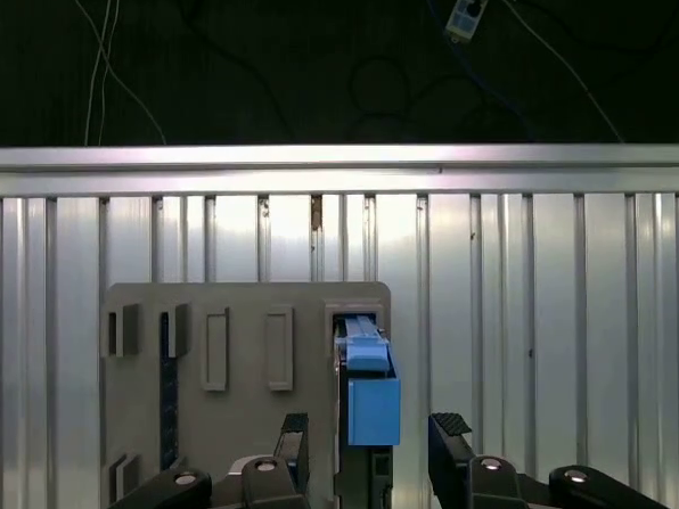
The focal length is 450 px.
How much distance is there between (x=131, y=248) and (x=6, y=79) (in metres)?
1.19

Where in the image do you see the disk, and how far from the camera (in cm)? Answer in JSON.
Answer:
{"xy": [370, 391], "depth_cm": 17.7}

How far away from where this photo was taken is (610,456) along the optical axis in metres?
0.33

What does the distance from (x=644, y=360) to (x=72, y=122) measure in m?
1.32

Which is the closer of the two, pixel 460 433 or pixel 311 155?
pixel 460 433

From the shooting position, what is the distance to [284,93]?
3.835 ft

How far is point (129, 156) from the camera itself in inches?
13.29

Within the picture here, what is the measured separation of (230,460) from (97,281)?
0.17 metres

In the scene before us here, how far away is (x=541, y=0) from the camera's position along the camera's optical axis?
1.18 metres

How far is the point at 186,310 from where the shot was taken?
324mm

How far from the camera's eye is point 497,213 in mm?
339

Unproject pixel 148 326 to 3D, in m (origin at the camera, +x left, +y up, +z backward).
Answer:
(0.138, -0.052, -0.326)

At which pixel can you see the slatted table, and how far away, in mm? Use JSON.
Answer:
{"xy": [549, 345], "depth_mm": 337}

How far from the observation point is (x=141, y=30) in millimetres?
1176

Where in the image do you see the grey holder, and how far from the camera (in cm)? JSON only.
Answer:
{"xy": [243, 311], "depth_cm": 32.7}

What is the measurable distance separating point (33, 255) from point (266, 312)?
18.1 cm

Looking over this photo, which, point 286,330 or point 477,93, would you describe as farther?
point 477,93

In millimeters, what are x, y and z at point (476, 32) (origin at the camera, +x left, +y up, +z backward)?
(-358, 579, -1173)

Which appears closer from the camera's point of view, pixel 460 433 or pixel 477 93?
pixel 460 433

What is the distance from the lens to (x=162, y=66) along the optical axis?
117.4cm
